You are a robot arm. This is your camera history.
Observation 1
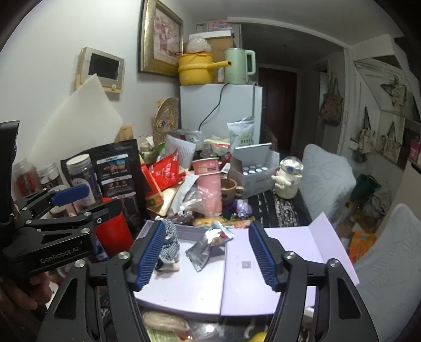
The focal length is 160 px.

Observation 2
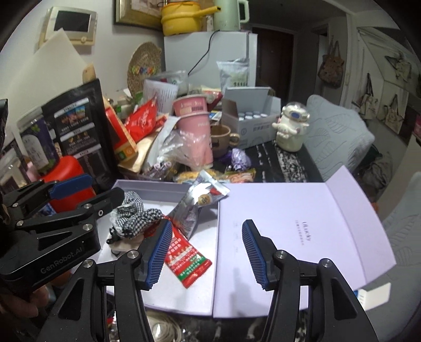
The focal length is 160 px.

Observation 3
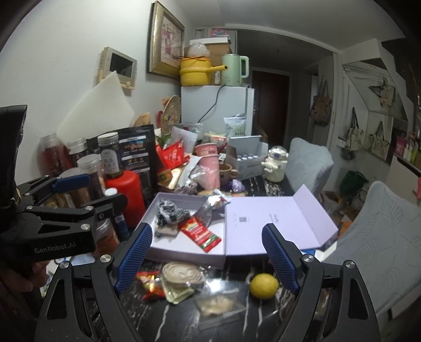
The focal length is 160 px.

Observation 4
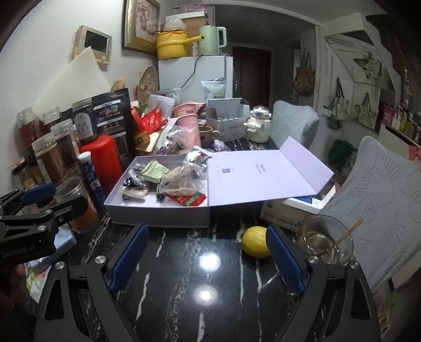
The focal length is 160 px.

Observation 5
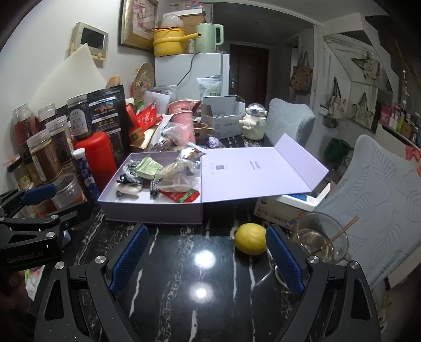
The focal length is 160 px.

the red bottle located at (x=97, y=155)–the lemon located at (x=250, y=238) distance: 0.384 metres
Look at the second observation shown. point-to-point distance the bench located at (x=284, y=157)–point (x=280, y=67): 3.431 metres
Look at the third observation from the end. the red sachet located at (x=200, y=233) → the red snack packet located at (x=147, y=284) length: 0.202 metres
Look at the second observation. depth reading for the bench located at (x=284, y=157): 0.471 metres
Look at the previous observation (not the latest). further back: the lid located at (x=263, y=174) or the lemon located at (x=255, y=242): the lid
